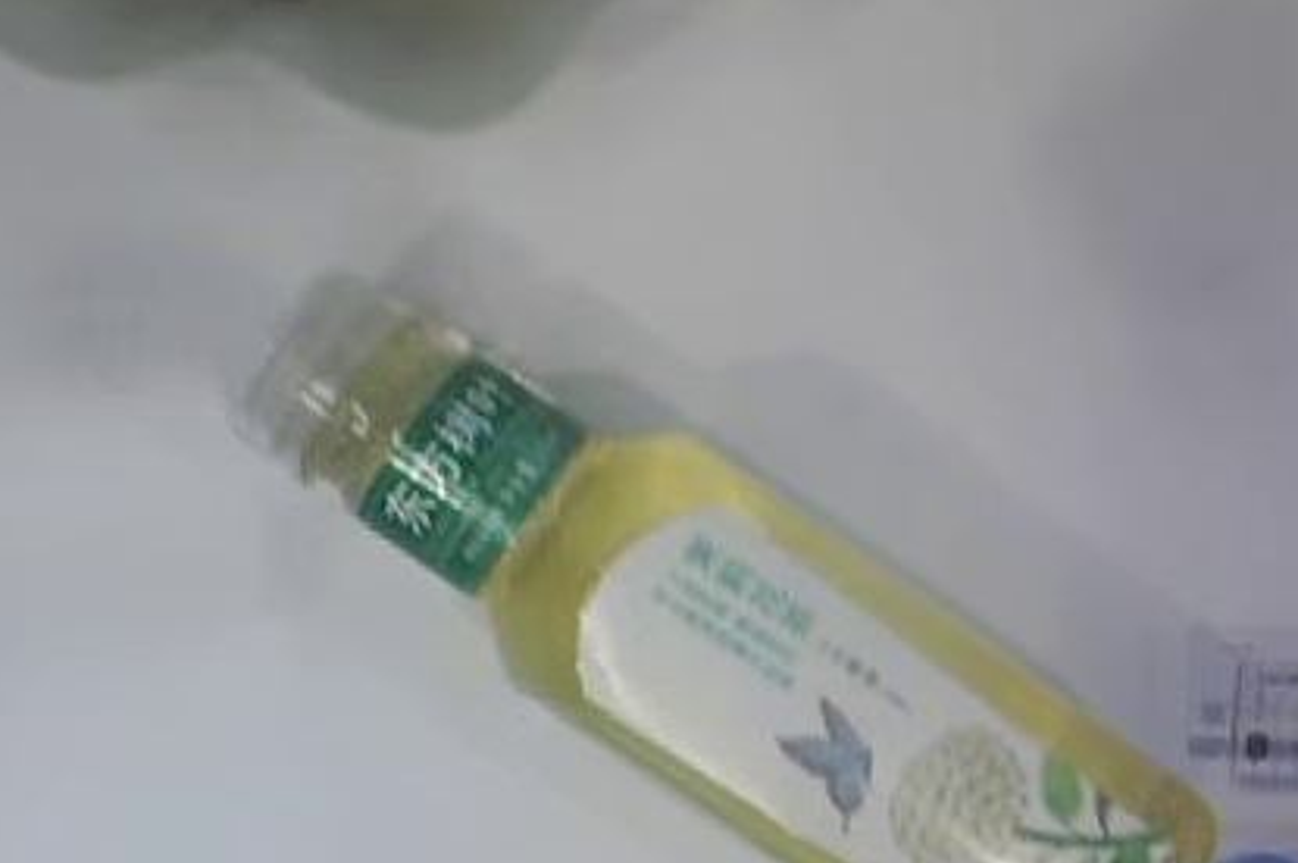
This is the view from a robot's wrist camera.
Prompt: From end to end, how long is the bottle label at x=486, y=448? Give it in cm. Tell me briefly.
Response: It's 3.9 centimeters long.

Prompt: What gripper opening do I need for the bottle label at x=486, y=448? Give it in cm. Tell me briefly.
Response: Close to 2.7 centimeters.

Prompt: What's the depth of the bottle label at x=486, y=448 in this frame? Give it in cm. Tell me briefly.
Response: The depth is 28.8 centimeters.

